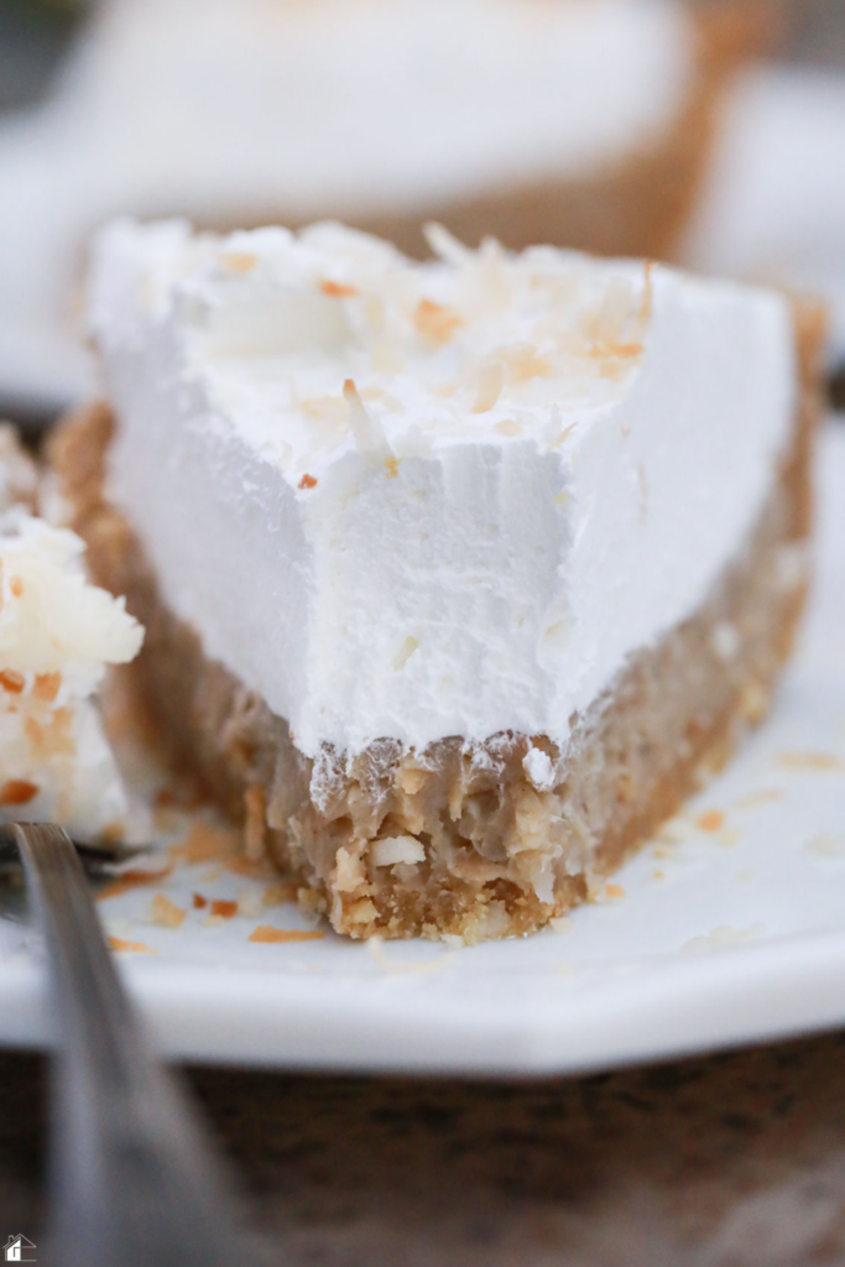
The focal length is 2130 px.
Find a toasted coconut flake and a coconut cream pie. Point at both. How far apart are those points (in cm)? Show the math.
Toasted coconut flake: pixel (255, 823), depth ≈ 27.1 cm
Coconut cream pie: pixel (446, 545), depth ≈ 24.8 cm
Gap across the image ≈ 4.2 cm
Depth gap = 27.1 − 24.8 = 2.3 cm
Straight-line distance = √(gap across the image² + depth gap²) = √(4.2² + 2.3²) = 4.8 cm
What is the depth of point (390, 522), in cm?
24.7
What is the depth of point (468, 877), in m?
0.252
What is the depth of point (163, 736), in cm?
30.8
